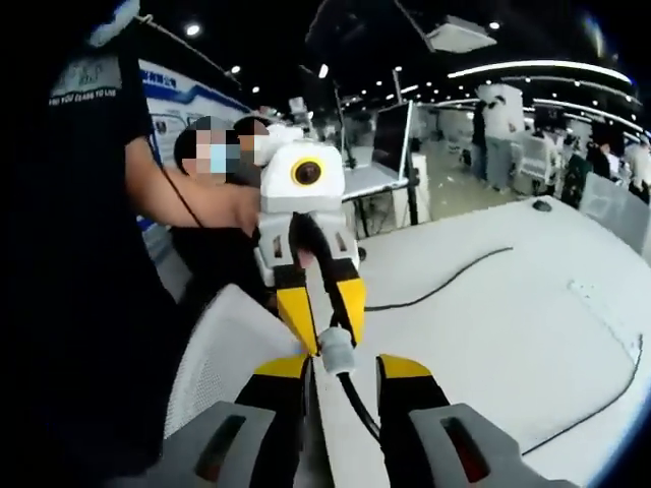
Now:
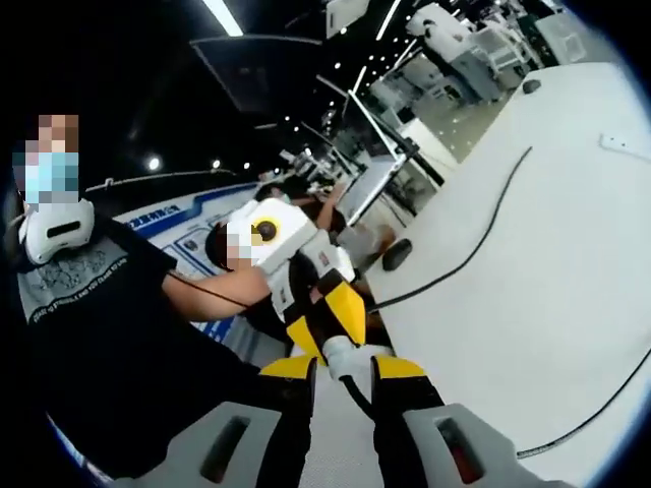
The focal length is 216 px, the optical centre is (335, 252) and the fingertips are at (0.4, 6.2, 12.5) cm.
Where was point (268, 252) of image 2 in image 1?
[288, 193]
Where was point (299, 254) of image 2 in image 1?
[308, 217]
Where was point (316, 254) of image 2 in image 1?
[332, 232]
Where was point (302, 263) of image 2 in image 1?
[311, 229]
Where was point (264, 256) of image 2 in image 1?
[280, 194]
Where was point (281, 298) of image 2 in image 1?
[273, 249]
